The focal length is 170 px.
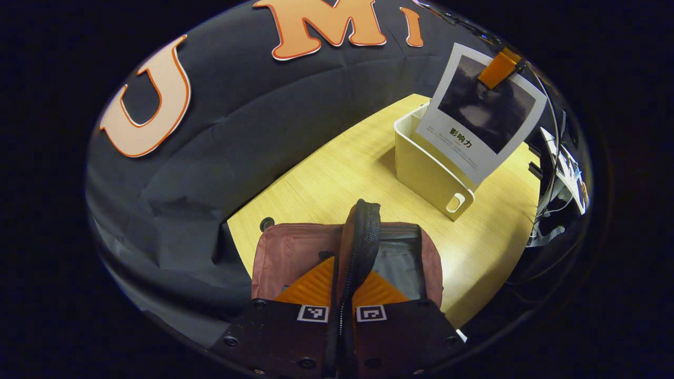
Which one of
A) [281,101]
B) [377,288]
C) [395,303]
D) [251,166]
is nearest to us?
[395,303]

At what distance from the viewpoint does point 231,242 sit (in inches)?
17.62

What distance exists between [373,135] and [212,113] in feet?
1.709

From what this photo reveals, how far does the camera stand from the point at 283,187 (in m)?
0.519

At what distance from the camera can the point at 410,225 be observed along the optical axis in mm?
314

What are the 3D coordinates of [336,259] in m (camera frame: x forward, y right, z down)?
(0.133, 0.001, 0.065)

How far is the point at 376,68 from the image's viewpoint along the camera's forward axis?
40.3 cm

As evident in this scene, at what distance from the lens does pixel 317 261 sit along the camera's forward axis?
12.04 inches

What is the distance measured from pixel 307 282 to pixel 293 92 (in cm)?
41.7

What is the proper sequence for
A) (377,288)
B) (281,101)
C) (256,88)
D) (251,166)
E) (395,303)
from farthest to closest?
1. (251,166)
2. (281,101)
3. (256,88)
4. (377,288)
5. (395,303)

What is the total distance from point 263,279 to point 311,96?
50.2 centimetres

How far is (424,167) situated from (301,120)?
33.9cm

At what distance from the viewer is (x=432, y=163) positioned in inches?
11.55

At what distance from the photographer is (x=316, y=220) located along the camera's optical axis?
1.428ft

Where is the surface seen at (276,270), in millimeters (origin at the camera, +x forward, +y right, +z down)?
(295, -123, 182)

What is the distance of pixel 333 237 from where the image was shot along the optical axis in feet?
1.079

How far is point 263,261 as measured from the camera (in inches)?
11.85

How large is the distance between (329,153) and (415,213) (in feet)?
1.163

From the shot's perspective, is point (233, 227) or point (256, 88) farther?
point (233, 227)

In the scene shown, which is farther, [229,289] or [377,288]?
[229,289]

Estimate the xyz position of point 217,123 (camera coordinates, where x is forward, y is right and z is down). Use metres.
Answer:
(0.267, -0.255, -0.166)

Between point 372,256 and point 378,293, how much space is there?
0.108 feet

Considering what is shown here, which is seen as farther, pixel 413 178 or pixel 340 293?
pixel 413 178
